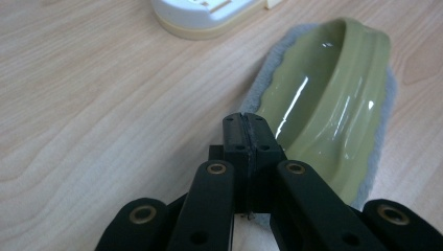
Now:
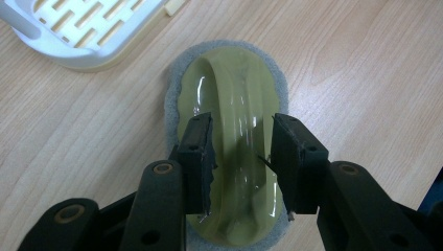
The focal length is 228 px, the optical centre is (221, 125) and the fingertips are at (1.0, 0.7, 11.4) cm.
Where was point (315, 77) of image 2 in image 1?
[407, 78]
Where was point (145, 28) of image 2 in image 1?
[248, 11]
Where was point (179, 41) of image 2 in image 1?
[274, 28]
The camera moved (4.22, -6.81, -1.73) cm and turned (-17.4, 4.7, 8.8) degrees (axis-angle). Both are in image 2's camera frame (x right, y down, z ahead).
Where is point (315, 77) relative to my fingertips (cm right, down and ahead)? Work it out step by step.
Same point in image 1: (407, 78)
Lens distortion: small
Without the rotation = (407, 78) rotated by (17.4, -4.7, -8.8) degrees = (385, -26)
Disparity in y = -26 - 77 = -103 px
Pixels from centre = -26 - 125 = -151 px
Depth = (focal length · move down - pixels from centre · move ahead) / disparity = (228 · (-6.81) - (-151) · (-1.73)) / (-103) = (-1552.68 - 261.23) / (-103) = -1813.91 / (-103) = 17.6 cm
Right of the camera = (x - centre x) · depth / focal length = (315 - 221) · 17.6 / 228 = 7.3 cm
Down from the camera = (y - centre y) · depth / focal length = (77 - 125) · 17.6 / 228 = -3.7 cm
From the fingertips = (right, down, depth) - fingertips = (7.3, -3.7, 17.6) - (1.0, 0.7, 11.4) = (6.3, -4.4, 6.2) cm
Would closing now pinch that exact spot? no
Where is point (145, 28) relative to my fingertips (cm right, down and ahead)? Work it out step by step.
Same point in image 1: (248, 11)
Lens distortion: small
Without the rotation = (248, 11) rotated by (17.4, -4.7, -8.8) degrees = (205, -96)
Disparity in y = -96 - 28 = -124 px
Pixels from centre = -96 - 125 = -221 px
Depth = (focal length · move down - pixels from centre · move ahead) / disparity = (228 · (-6.81) - (-221) · (-1.73)) / (-124) = (-1552.68 - 382.33) / (-124) = -1935.01 / (-124) = 15.6 cm
Right of the camera = (x - centre x) · depth / focal length = (145 - 221) · 15.6 / 228 = -5.2 cm
Down from the camera = (y - centre y) · depth / focal length = (28 - 125) · 15.6 / 228 = -6.6 cm
From the fingertips = (right, down, depth) - fingertips = (-5.2, -6.6, 15.6) - (1.0, 0.7, 11.4) = (-6.2, -7.3, 4.2) cm
Would closing now pinch that exact spot? no
